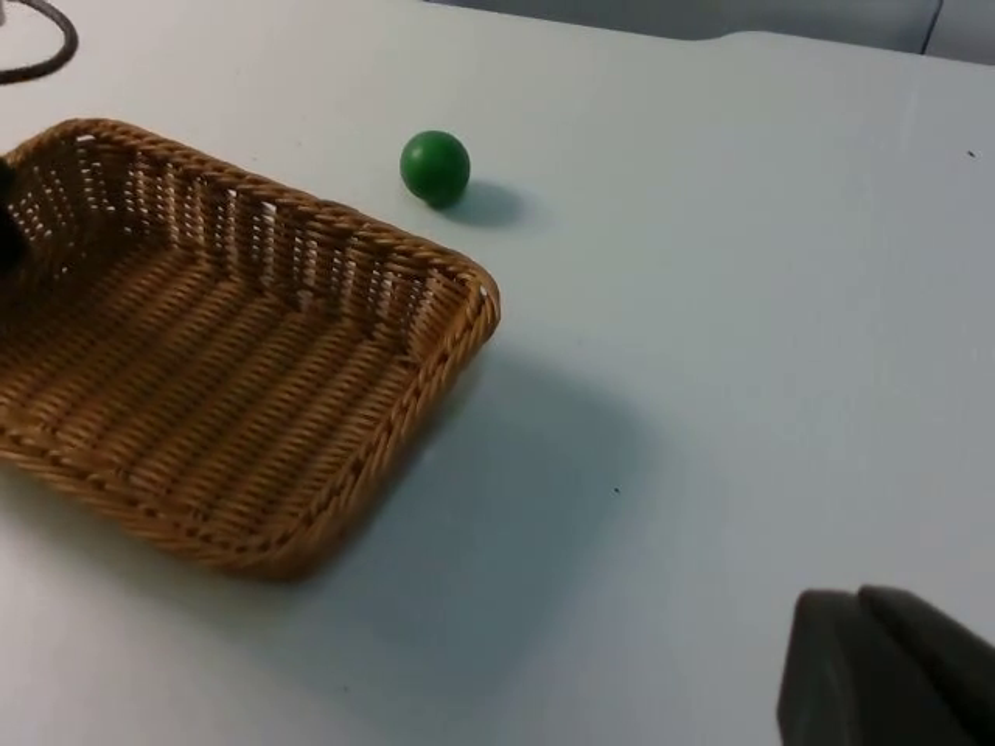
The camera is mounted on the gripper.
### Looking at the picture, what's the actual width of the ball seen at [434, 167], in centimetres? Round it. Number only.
4

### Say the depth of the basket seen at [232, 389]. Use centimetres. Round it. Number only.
49

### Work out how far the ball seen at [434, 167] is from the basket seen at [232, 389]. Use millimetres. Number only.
185

